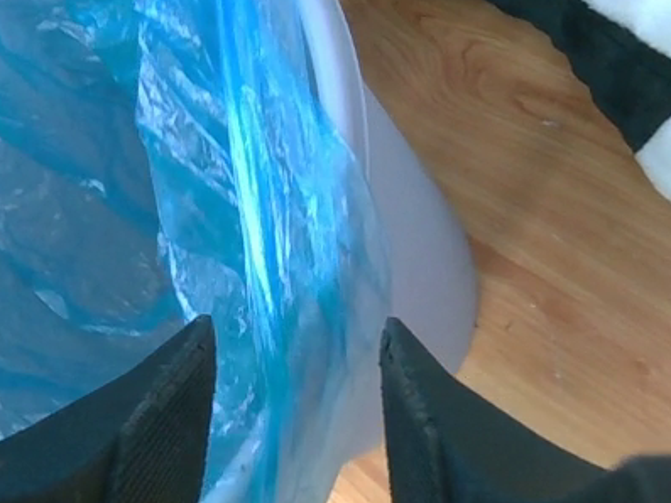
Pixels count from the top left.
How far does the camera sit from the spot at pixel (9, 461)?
7.4 centimetres.
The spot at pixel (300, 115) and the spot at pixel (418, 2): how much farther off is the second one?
30.2 centimetres.
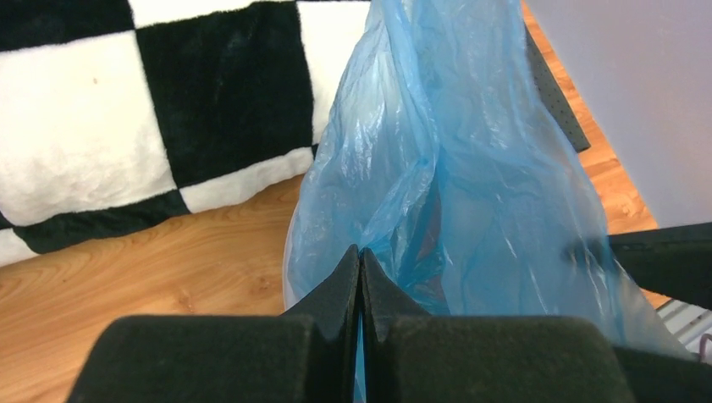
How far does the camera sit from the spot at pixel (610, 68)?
70.9 centimetres.
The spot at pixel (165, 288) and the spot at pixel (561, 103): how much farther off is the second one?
22.5 centimetres.
